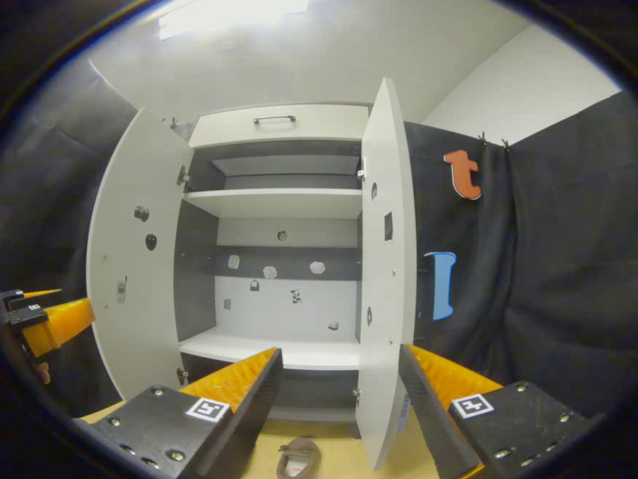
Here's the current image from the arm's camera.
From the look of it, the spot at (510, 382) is 22.7 inches from the camera.
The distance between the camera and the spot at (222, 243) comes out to 31.0 inches.
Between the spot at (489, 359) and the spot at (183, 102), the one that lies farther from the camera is the spot at (183, 102).
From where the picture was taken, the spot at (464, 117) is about 55.2 inches away.
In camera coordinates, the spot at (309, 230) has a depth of 30.8 inches.
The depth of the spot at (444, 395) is 2.9 inches.
